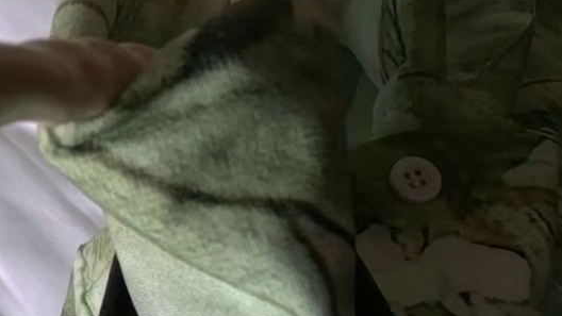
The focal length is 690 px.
From the viewpoint of this photo, point <61, 242> is 28.0 cm away.
In this image, the depth of point <37, 3> is roughly 31.1 cm.
The camera is separated from point <13, 161> by 28.7 cm.
